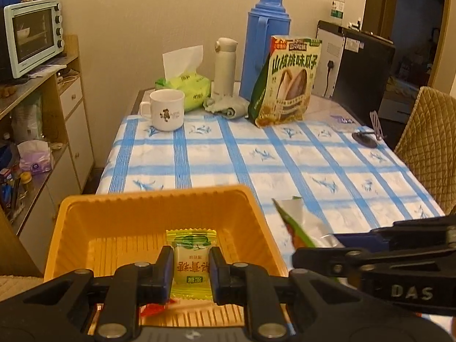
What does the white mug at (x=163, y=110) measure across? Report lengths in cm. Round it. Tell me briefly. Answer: I'd say 11 centimeters.
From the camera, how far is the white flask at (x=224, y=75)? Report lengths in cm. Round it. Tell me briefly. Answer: It's about 83 centimeters away.
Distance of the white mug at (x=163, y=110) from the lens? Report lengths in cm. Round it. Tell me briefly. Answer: 61 centimeters or so.
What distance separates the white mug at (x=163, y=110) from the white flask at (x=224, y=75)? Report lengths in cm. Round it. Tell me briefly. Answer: approx 33 centimeters
